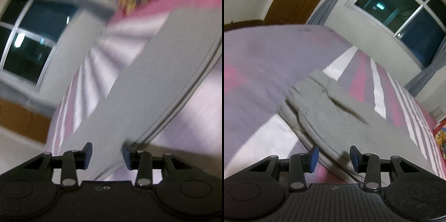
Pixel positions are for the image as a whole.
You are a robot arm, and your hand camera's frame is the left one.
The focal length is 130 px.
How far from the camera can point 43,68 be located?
183.1 cm

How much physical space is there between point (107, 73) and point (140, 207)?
0.43 metres

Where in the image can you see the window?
[19, 49]

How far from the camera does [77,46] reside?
5.863 ft

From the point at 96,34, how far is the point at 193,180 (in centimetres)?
214.8

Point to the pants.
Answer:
(144, 82)

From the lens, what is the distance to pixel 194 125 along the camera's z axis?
0.13m

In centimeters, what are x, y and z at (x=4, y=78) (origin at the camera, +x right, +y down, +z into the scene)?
(-198.7, -64.2, 163.4)

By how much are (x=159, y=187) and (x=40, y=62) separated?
2.31 meters

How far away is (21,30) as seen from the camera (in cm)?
138.4

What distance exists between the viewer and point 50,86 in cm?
199.5

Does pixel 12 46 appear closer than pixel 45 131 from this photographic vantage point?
Yes

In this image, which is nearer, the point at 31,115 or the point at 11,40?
the point at 11,40

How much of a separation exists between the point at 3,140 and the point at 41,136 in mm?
923

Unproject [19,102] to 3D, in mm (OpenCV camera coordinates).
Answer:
(-1619, -170, 1785)

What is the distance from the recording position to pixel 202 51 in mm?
132

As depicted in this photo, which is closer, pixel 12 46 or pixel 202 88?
pixel 202 88

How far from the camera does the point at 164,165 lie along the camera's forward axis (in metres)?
0.08

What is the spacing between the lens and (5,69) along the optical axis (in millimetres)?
1588
